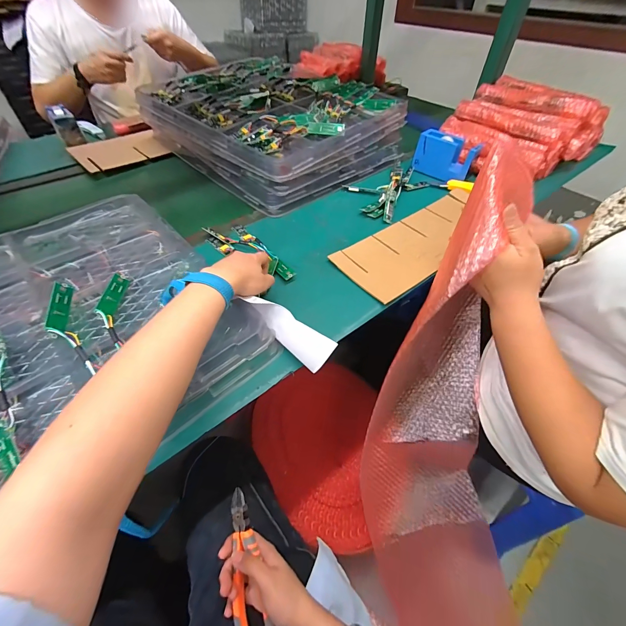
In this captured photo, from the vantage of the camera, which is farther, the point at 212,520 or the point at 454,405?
the point at 454,405

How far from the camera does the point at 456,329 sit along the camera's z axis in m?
0.564

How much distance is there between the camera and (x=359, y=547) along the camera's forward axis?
2.147 feet

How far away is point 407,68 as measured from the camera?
203.5 centimetres

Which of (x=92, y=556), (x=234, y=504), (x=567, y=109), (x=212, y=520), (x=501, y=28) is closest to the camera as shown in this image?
(x=92, y=556)

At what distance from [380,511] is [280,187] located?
27.26 inches

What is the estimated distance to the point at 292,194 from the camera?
57.9 cm

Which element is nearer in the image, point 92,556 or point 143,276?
point 92,556

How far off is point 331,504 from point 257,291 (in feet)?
1.909

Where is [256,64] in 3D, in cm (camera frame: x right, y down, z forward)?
(-16.5, -72.3, 87.2)

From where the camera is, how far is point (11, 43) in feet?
4.880

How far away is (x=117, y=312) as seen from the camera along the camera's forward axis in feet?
1.237

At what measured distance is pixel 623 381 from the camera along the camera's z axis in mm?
343

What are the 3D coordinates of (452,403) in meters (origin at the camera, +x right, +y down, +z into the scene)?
(0.261, 0.171, 0.564)

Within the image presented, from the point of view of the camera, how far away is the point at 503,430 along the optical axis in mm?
522

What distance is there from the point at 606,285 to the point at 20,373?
0.648 meters

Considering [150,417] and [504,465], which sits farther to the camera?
[504,465]

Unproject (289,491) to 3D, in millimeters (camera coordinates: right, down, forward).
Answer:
(-57, 427, 718)

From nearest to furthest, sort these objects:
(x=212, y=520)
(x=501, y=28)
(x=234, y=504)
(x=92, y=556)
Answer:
(x=92, y=556), (x=234, y=504), (x=212, y=520), (x=501, y=28)

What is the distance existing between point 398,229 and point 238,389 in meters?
0.408

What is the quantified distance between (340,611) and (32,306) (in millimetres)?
548

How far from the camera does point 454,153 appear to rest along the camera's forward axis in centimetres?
65.1

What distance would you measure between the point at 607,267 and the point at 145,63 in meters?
1.463
